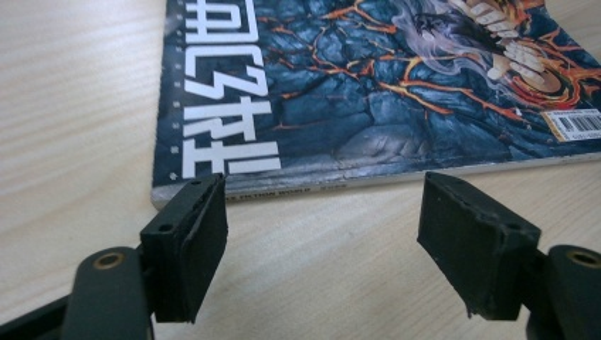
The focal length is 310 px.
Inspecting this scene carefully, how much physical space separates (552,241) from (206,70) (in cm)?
18.5

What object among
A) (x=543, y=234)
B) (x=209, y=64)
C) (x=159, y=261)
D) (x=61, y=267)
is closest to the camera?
(x=159, y=261)

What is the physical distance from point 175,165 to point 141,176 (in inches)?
0.63

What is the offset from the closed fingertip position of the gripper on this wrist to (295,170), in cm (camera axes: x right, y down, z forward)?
(-1.2, -0.7, 2.2)

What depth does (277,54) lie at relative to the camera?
0.17 m

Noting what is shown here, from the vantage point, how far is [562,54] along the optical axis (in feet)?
0.65

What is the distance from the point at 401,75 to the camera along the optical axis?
0.17 meters

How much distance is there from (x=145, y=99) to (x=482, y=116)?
0.573ft

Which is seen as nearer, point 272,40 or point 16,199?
point 16,199

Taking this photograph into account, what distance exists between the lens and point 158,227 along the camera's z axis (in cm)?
6.4

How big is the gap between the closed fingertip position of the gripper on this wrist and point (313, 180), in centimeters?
2.2

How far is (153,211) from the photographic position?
0.12m

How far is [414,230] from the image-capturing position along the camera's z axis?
132 millimetres

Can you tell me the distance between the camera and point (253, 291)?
0.11m

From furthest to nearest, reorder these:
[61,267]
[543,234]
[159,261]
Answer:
[543,234]
[61,267]
[159,261]

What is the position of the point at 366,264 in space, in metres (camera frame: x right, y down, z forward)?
(0.026, 0.037, 0.122)

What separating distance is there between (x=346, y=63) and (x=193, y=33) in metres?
0.09

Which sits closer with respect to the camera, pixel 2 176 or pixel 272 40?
pixel 2 176

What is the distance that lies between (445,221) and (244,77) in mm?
123

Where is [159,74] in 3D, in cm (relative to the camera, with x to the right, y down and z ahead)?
(-7.7, -5.2, 16.6)

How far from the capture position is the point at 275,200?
133mm

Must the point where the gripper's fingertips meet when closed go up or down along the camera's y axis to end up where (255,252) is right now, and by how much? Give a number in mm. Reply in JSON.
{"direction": "down", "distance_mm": 25}

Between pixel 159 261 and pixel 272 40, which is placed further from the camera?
pixel 272 40

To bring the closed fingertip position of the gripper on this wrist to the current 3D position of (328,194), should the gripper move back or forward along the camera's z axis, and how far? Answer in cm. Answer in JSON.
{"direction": "forward", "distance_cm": 2.4}

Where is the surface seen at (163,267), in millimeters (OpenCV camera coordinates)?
(-28, 20, 63)

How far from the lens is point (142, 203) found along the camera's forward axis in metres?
0.13

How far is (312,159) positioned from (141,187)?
2.94 inches
